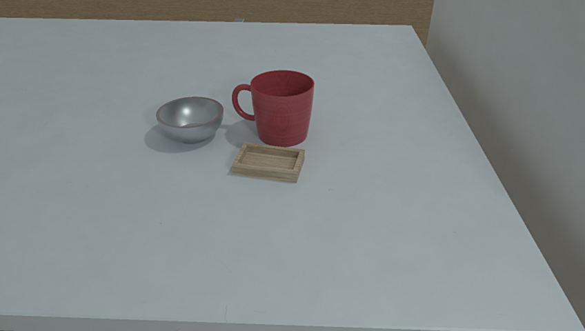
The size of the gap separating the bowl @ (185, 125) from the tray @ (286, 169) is 5.2 cm.
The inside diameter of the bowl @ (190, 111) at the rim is 9.4 cm.
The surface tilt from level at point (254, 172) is 90°.
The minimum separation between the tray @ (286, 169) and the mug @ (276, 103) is 2.2 cm.
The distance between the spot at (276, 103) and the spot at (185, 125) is 18.1 cm.
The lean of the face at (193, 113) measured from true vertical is 33°.
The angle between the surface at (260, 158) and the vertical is 90°.
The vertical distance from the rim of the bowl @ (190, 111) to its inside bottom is 3.7 cm.
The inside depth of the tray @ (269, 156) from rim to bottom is 1.2 cm.
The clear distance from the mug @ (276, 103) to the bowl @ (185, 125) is 1.7 cm.
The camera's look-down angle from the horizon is 35°.
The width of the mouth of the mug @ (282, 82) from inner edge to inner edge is 9.3 cm.
